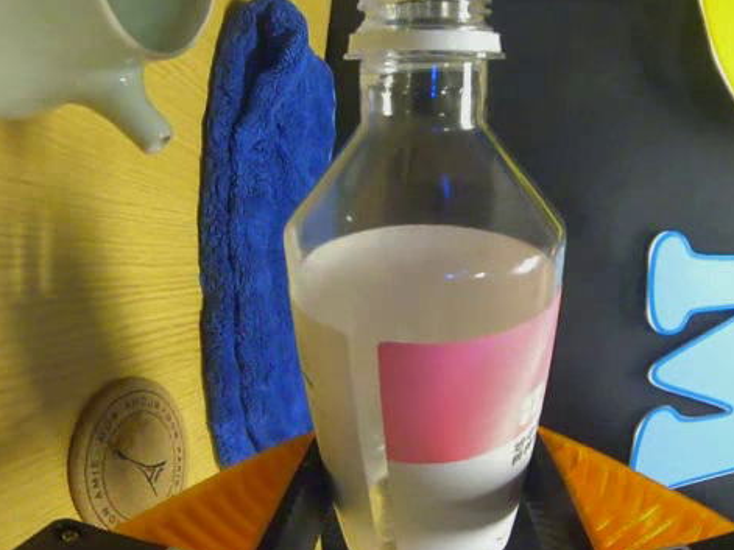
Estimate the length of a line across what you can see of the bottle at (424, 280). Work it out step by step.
Real size ≈ 5.0 cm
Edge pixels: (290, 280), (560, 280)
Size in the image = 560 − 290 = 270 px
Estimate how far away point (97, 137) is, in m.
0.163
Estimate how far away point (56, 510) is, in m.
0.109
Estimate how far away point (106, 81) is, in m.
0.096
